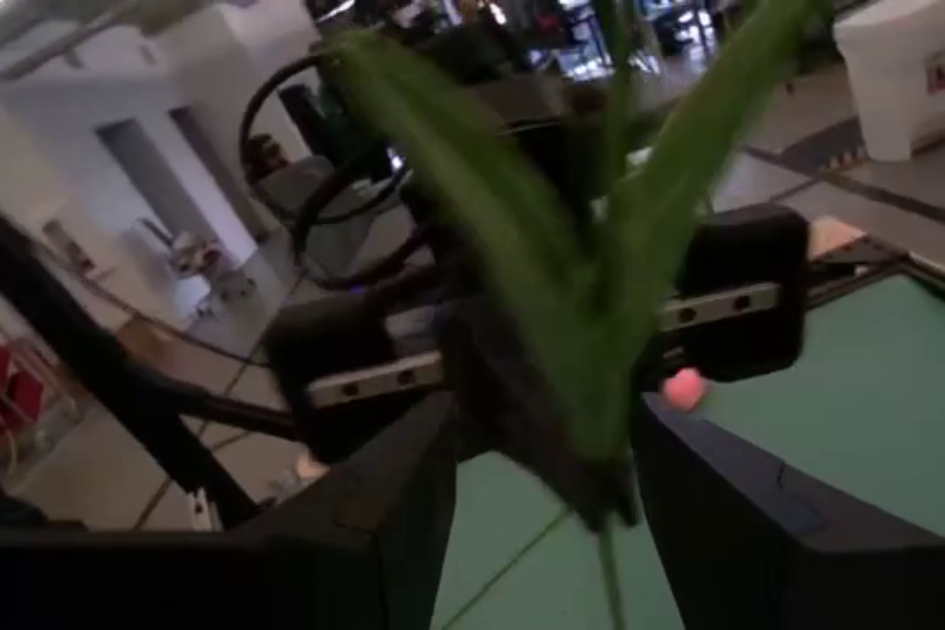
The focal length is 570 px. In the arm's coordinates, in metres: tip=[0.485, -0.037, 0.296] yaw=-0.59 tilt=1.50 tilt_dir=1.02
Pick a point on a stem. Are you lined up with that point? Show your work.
Stem: pixel (613, 592)
Where the gripper would land, going straight down: (598, 509)
Gap right in the picture ≈ -0.055 m, after correcting for the viewing angle (in raw pixels, the point is right of the landing spot)
Gap up in the picture ≈ 0.194 m, after correcting for the viewing angle (in raw pixels, the point is below the landing spot)
Picture right, in the arm's axes = (cos(yaw), sin(yaw)) = (cos(-0.59), sin(-0.59)) = (0.831, -0.556)
Picture up, in the arm's axes = (-sin(yaw), cos(yaw)) = (0.556, 0.831)
Move = gap right × picture right + gap up × picture up = -0.055 × (0.831, -0.556) + 0.194 × (0.556, 0.831) = (0.062, 0.192) m
Target = tip + move = (0.485, -0.037) + (0.062, 0.192) = (0.547, 0.155) m
Distance to move = √(0.062² + 0.192²) = 0.202 m
Lined up (within 0.02 m)? 0.202 ≥ 0.02, so no
